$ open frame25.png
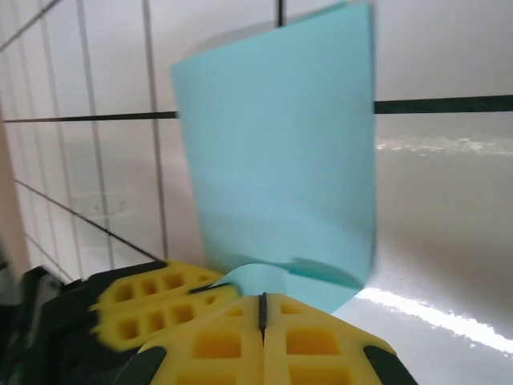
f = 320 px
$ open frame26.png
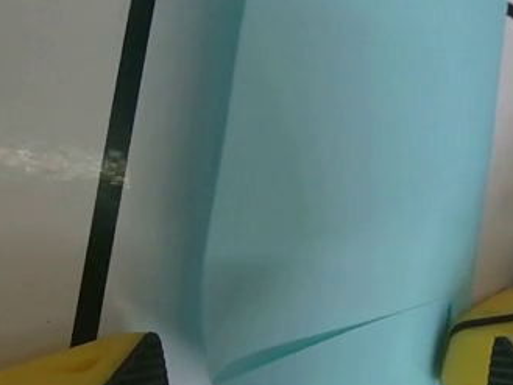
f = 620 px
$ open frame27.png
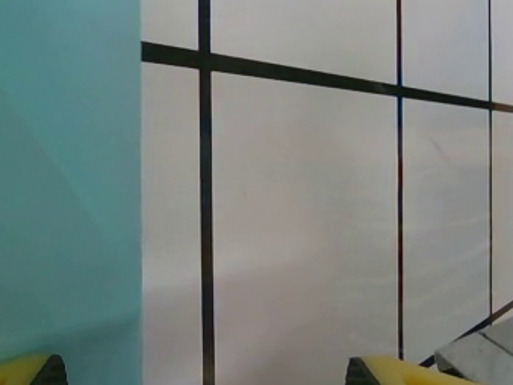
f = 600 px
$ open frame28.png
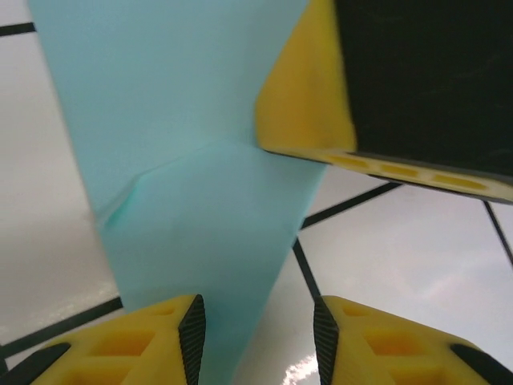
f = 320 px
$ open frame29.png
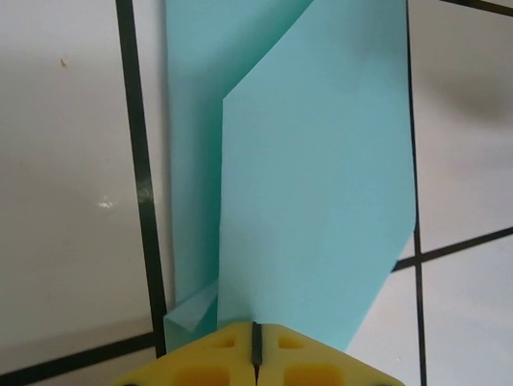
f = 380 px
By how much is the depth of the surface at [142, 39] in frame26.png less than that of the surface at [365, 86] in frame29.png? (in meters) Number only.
0.034
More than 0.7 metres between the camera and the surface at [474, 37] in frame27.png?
Nope.
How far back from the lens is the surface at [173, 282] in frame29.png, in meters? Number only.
0.096
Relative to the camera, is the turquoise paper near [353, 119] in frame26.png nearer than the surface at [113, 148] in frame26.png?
Nope.
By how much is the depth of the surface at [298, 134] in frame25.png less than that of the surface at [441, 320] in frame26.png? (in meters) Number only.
0.028
